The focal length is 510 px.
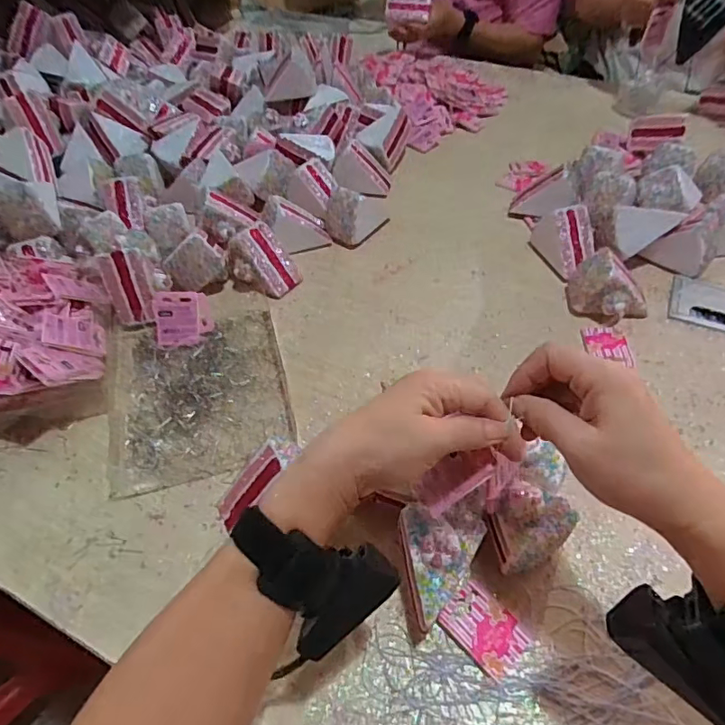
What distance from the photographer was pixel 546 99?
3.083 feet

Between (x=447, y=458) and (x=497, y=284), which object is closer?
(x=447, y=458)

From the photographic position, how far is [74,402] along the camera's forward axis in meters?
0.52

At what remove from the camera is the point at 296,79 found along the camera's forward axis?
79.5 centimetres

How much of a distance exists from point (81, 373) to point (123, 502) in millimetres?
127

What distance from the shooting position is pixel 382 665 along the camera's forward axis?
0.38m

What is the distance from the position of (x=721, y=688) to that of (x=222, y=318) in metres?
0.53

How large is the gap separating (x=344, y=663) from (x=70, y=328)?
40.5cm

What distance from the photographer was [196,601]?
273mm

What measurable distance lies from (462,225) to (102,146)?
0.54 metres

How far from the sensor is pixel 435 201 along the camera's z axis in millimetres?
750

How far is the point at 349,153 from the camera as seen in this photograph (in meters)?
0.72

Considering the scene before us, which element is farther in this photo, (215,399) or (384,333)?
(384,333)

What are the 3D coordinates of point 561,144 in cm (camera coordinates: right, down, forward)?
(33.3, -36.5, 85.4)

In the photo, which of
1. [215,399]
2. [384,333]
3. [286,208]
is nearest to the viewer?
[215,399]

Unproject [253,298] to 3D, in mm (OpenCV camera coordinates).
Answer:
(-133, -78, 622)

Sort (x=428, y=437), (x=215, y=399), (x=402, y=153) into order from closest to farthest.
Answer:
1. (x=428, y=437)
2. (x=215, y=399)
3. (x=402, y=153)

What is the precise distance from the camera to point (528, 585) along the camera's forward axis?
0.41 m

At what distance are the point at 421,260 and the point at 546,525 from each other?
0.39 meters

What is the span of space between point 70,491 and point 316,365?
0.26 meters

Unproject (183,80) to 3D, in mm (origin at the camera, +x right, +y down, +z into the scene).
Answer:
(-316, -498, 901)

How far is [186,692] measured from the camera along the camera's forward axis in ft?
0.82

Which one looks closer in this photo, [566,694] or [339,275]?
[566,694]
